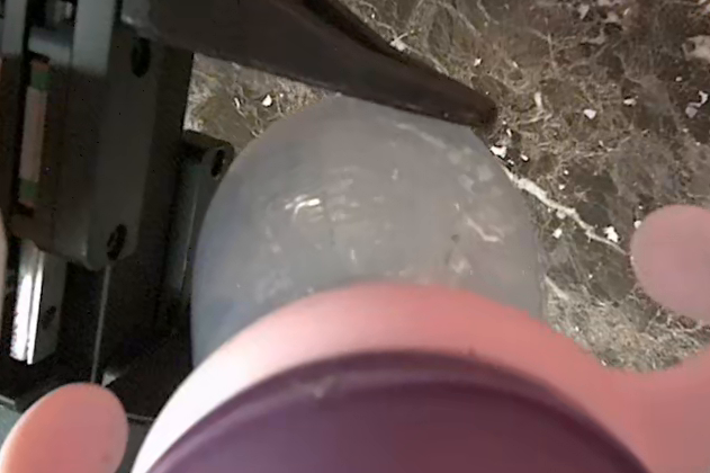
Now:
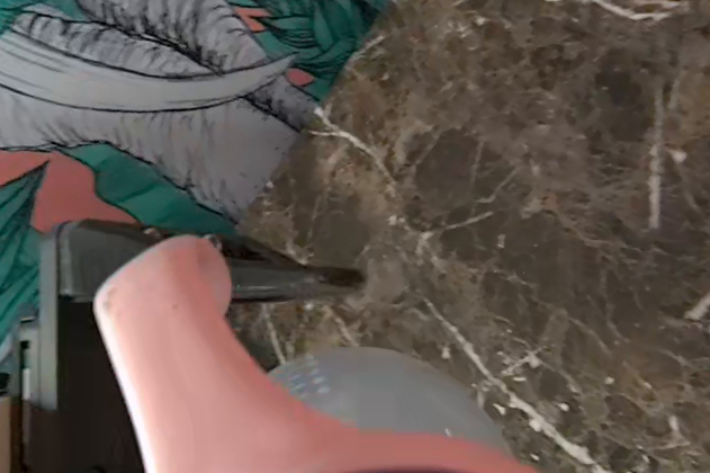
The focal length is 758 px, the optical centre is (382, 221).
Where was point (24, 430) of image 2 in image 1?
moved
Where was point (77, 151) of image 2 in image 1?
out of view
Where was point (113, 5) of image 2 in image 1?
out of view
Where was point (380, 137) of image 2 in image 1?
out of view
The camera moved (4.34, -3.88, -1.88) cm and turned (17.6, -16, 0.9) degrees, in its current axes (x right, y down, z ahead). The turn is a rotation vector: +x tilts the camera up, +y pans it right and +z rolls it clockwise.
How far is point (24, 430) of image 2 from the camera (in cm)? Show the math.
In image 1: it moved, so can't triangulate
Depth by eye ≈ 20.7 cm
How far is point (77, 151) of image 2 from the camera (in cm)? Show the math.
In image 1: out of view, so can't triangulate
Depth by eye ≈ 71.2 cm
